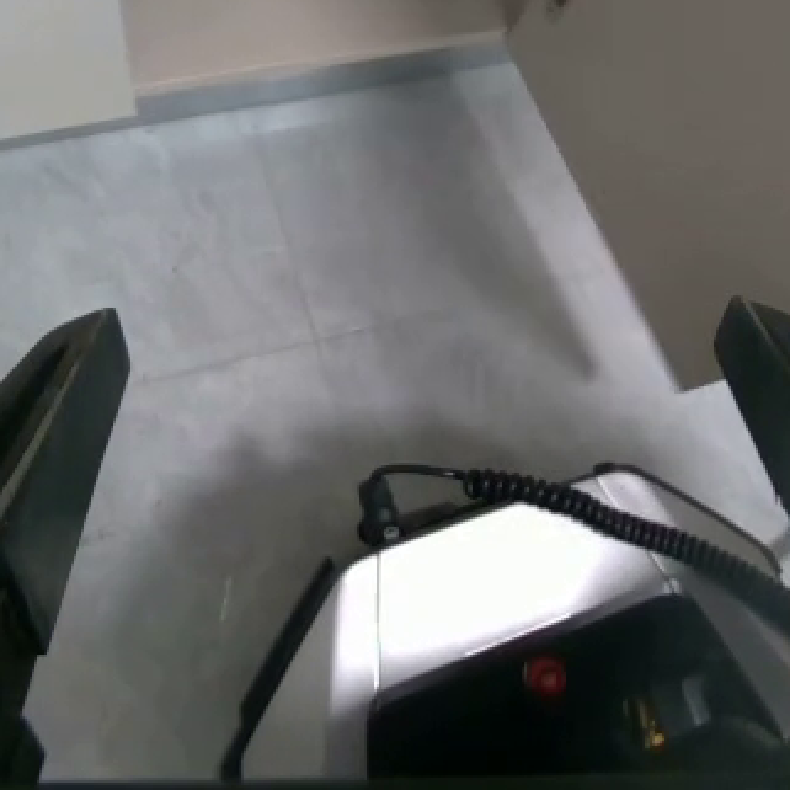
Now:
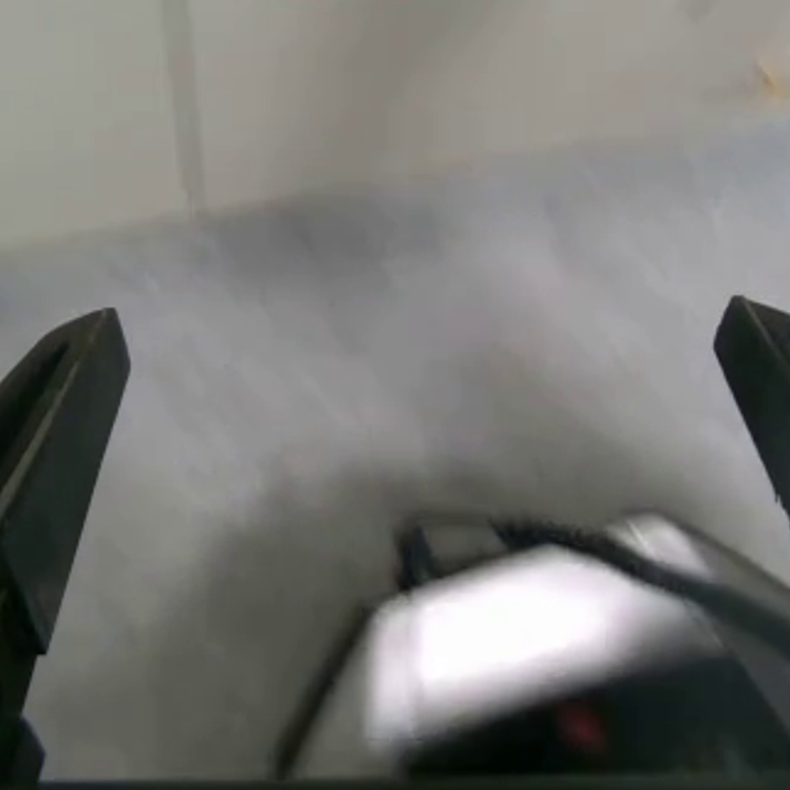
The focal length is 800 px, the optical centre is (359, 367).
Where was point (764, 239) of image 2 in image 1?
hidden
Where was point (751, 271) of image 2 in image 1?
hidden
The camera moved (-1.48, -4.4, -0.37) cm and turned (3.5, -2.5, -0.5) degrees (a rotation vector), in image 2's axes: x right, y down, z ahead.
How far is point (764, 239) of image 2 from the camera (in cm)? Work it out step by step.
Match in image 1: hidden, so can't triangulate
Depth by eye ≈ 95.0 cm
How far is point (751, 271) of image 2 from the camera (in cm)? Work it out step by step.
Match in image 1: hidden, so can't triangulate
Depth by eye ≈ 93.6 cm
